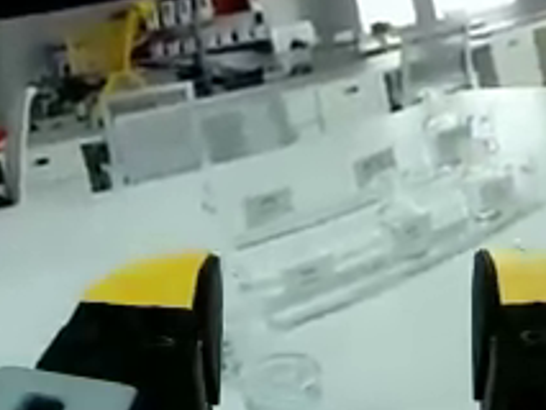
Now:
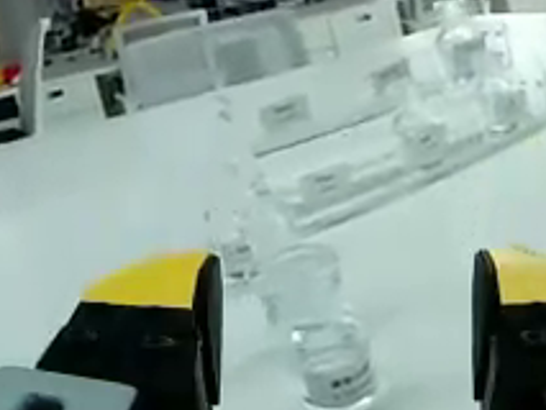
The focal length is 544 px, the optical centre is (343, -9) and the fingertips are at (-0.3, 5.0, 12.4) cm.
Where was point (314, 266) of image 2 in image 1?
[296, 376]
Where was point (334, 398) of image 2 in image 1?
out of view
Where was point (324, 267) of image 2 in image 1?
[305, 379]
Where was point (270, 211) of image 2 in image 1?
[252, 313]
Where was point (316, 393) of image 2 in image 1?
out of view
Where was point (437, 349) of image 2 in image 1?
out of view
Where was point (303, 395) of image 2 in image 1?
out of view
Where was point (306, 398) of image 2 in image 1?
out of view
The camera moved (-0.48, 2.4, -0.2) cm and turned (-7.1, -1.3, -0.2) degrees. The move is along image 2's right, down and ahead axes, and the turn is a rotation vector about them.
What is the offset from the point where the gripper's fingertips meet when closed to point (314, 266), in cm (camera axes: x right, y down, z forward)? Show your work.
Same point in image 1: (296, 376)
Lens distortion: too large to triangulate
Depth ≈ 22.2 cm
Right of the camera ≈ -1.3 cm
Down from the camera ≈ 12.3 cm
Offset = (right, down, depth) − fingertips = (-1.3, 12.3, 22.2) − (-0.3, 5.0, 12.4) = (-1.0, 7.3, 9.8) cm
Between the fingers? no
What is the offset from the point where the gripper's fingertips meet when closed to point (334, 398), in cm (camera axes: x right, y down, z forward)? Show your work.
Same point in image 1: out of view, so can't triangulate
Depth ≈ 20.7 cm
Right of the camera ≈ -0.4 cm
Down from the camera ≈ 19.5 cm
Offset = (right, down, depth) − fingertips = (-0.4, 19.5, 20.7) − (-0.3, 5.0, 12.4) = (-0.1, 14.5, 8.3) cm
Between the fingers? no
